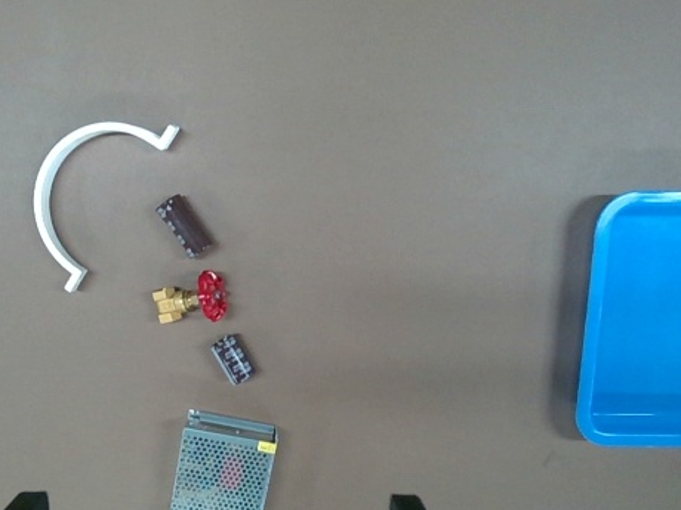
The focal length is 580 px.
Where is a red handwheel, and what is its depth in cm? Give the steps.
Position in the image: (212, 294)
Edge pixels: (213, 271), (213, 321)
Apparent size = 321 - 271 = 50 px
Actual size ≈ 5.1 cm
Depth = focal length · actual size / apparent size = 580 · 5.1 / 50 = 59.2 cm
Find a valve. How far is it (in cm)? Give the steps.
Position in the image: (176, 302)
Edge pixels: (153, 298), (225, 295)
Apparent size = √((225 - 153)² + (298 - 295)²) = 72 px
Actual size ≈ 7.5 cm
Depth = focal length · actual size / apparent size = 580 · 7.5 / 72 = 60.4 cm
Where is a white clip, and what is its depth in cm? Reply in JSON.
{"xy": [61, 151], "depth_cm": 56.6}
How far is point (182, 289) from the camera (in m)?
0.609
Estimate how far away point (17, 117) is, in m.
0.580
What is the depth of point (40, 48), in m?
0.568
